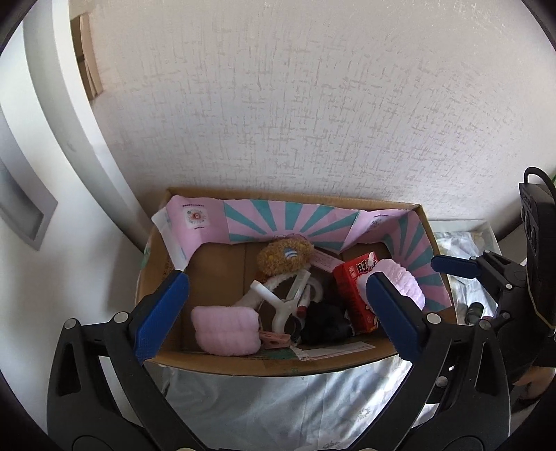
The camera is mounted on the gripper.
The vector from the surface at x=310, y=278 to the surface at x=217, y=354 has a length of 155 millimetres.
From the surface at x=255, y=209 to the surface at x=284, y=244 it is 62 millimetres.
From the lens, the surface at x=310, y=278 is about 280 millimetres away.
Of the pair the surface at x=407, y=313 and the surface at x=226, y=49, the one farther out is the surface at x=226, y=49.
